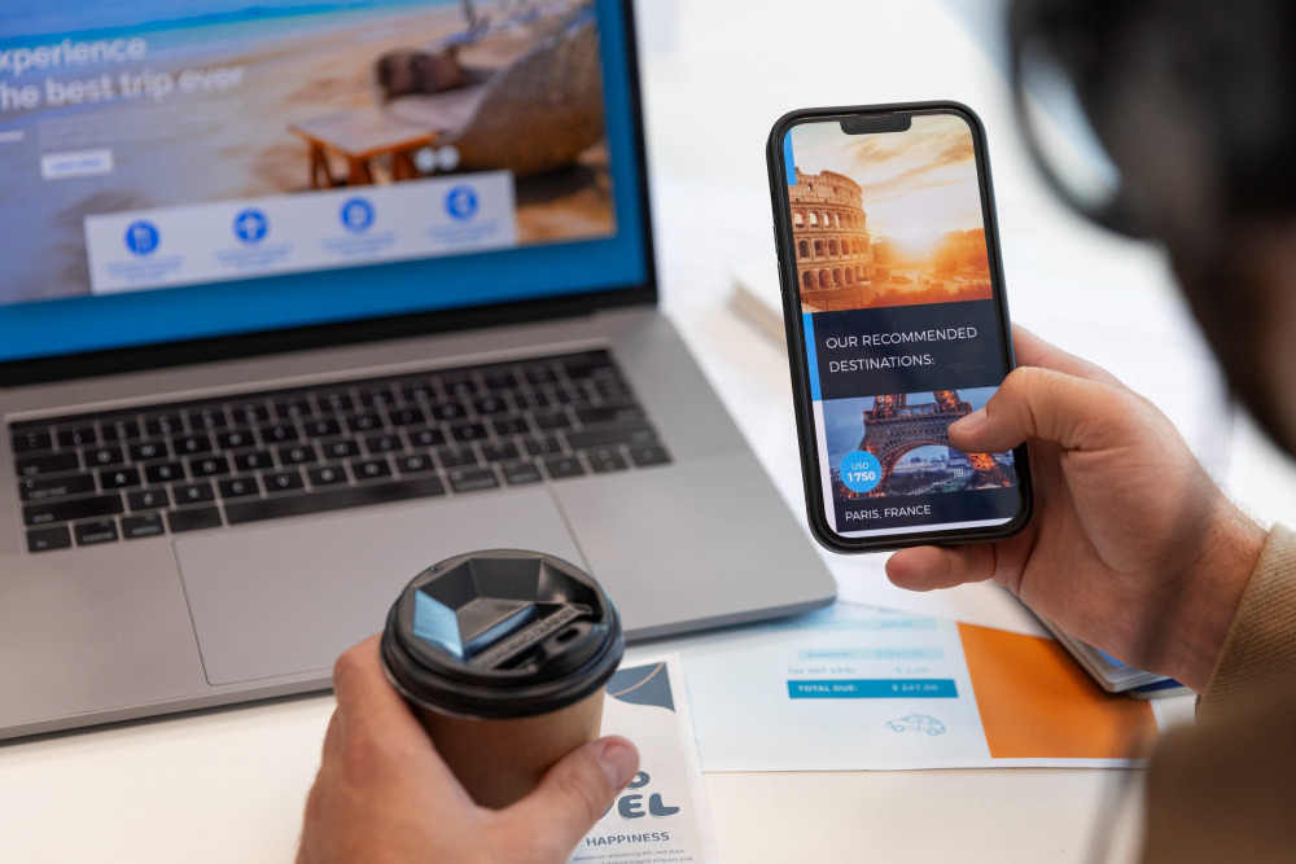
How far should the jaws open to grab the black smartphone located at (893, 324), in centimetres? I'd estimate 7.9cm.
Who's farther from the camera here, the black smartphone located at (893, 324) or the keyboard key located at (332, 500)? The keyboard key, it's more distant.
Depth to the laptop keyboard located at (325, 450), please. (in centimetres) I'd estimate 62.6cm.
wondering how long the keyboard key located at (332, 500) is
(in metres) It measures roughly 0.091m.
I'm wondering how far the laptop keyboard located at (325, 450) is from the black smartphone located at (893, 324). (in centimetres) ~26.2cm
